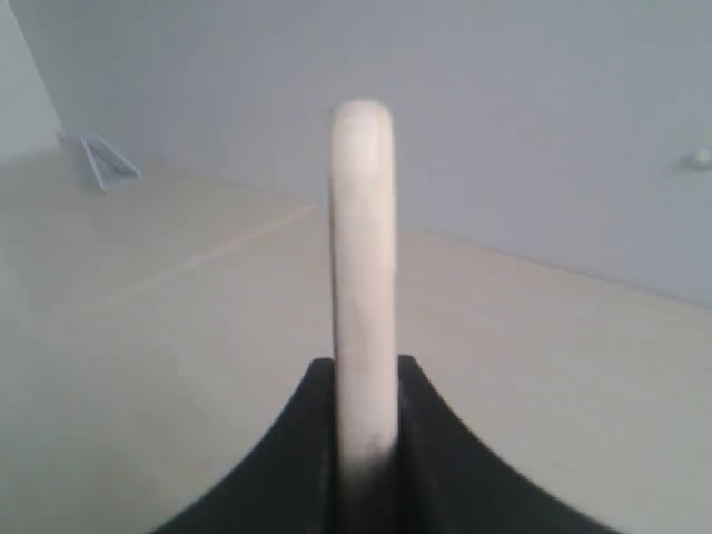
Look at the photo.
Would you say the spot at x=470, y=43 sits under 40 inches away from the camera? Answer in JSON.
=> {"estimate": true}
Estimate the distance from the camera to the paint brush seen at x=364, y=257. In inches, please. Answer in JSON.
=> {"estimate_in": 3.2}
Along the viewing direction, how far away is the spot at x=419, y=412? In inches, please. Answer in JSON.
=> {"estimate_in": 3.6}
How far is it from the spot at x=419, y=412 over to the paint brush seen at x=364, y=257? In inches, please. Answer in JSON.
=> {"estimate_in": 1.1}
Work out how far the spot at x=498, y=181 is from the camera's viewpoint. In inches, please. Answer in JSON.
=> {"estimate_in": 22.2}
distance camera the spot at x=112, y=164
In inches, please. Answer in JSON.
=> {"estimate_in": 45.9}
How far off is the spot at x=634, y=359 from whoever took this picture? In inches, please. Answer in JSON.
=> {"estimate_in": 16.6}
